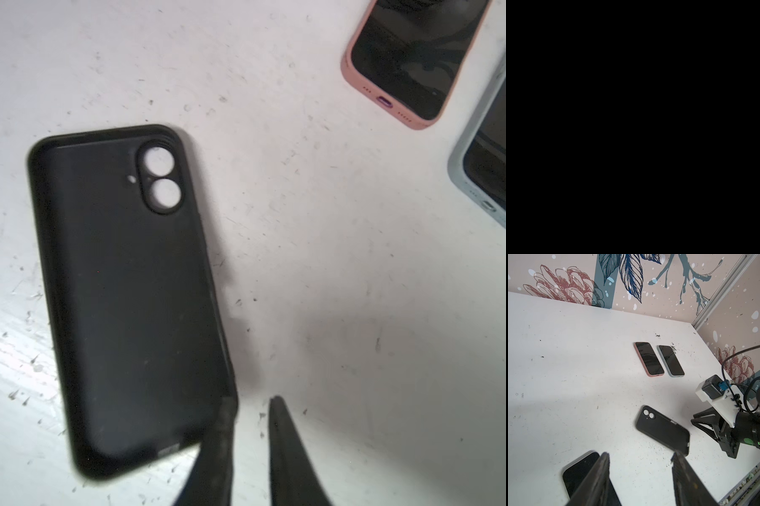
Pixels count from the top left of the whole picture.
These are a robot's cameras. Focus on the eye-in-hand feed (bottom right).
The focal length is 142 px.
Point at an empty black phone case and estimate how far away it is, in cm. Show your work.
Pixel: (662, 428)
Edges: (637, 414), (689, 445)
Span in the image = √((689 - 637)² + (445 - 414)²) = 61 px
True span ≈ 16.7 cm
Depth = focal length · true span / span in the image = 142 · 16.7 / 61 = 38.9 cm
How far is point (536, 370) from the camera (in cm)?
34.5
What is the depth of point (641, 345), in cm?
54.9
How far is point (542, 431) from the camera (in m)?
0.283
